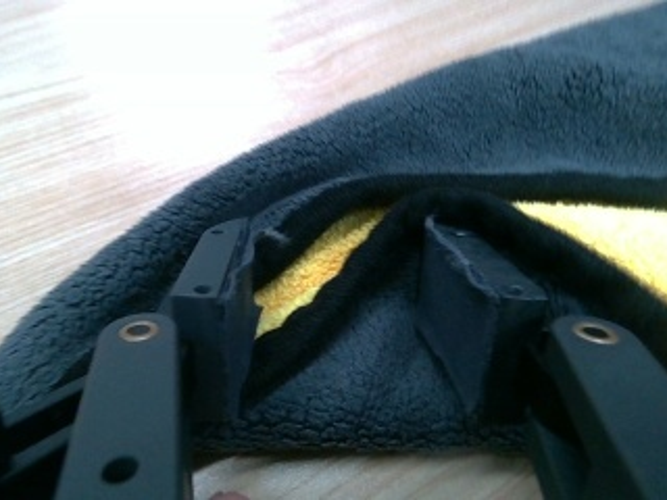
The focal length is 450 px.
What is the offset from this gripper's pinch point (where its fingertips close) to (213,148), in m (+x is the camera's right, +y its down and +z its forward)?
(-0.038, -0.039, 0.029)

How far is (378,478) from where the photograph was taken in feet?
0.296

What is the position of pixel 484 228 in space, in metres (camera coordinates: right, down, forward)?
(0.033, -0.005, 0.103)

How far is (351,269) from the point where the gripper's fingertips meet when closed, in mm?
12

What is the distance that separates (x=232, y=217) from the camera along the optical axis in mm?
101

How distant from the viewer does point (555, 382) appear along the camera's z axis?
0.068 meters

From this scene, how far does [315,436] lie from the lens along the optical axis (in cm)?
8.5

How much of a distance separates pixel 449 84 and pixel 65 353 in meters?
0.116

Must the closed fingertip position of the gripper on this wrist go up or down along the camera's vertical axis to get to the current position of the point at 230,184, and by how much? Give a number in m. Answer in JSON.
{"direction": "up", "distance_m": 0.022}

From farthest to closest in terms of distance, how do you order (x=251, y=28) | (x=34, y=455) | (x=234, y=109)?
(x=251, y=28) → (x=234, y=109) → (x=34, y=455)

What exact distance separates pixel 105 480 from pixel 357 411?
0.051 m

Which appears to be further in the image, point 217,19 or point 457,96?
point 217,19

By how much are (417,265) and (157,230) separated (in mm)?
59

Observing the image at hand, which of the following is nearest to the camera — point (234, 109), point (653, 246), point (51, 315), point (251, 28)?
point (51, 315)

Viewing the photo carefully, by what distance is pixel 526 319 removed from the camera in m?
0.074

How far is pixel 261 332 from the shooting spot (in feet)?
0.309

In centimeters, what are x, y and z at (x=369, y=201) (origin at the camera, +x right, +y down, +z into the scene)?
(0.8, -1.2, 10.9)

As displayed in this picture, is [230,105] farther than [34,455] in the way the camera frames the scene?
Yes

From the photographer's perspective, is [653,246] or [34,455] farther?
[653,246]

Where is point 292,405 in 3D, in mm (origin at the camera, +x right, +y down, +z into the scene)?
(-8, 30, 86)

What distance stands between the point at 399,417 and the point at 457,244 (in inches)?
1.39

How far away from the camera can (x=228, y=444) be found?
83 millimetres

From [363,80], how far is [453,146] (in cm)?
6.1

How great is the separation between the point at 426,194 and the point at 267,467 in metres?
0.066

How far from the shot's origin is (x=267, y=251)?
99 mm

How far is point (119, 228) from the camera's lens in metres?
0.124

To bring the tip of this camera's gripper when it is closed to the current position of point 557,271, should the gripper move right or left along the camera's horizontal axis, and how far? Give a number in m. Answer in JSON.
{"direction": "right", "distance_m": 0.049}
